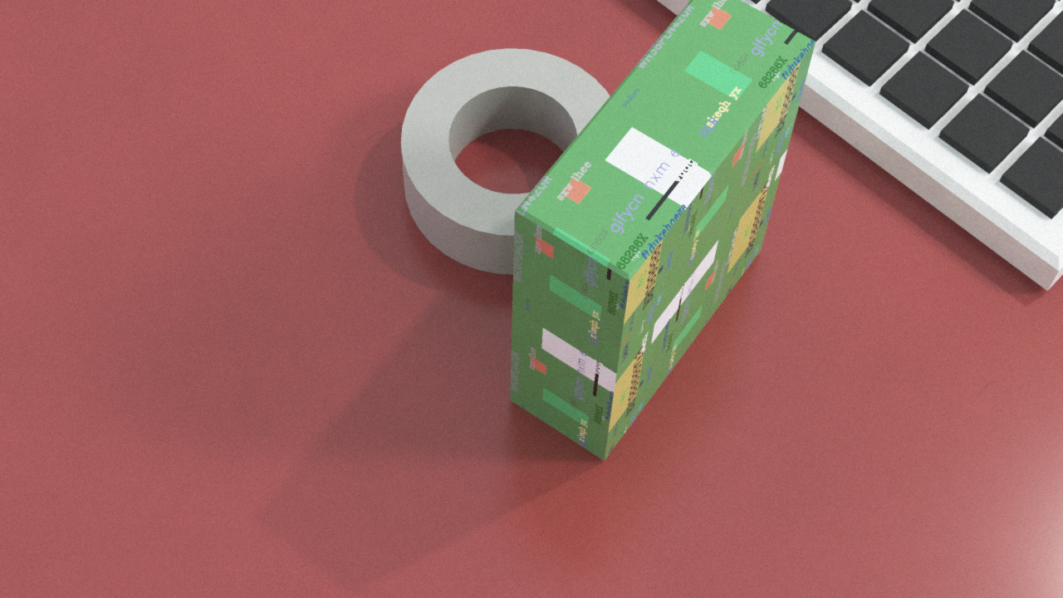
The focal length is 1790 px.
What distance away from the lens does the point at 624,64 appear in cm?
47.9

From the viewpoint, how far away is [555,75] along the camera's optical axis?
0.454 m

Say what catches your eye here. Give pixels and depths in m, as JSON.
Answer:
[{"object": "box", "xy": [651, 218], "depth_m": 0.353}]

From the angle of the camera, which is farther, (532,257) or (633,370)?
(633,370)

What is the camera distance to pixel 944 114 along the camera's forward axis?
456 mm

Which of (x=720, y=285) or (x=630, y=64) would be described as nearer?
(x=720, y=285)

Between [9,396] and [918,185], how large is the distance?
231 millimetres

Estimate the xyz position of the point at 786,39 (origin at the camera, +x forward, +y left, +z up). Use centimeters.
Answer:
(37.5, -5.3, 5.4)

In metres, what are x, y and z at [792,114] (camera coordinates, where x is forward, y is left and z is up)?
(0.395, -0.057, 0.041)

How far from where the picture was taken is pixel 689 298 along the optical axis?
40.7 centimetres

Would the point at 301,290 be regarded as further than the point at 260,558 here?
Yes

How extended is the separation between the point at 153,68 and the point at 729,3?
0.563 feet

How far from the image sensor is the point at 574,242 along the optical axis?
35.0cm

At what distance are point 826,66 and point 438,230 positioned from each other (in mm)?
110

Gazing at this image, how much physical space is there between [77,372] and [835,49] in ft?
0.679

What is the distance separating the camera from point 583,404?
0.406 metres

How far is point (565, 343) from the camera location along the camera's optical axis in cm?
38.7

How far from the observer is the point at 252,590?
0.407 meters
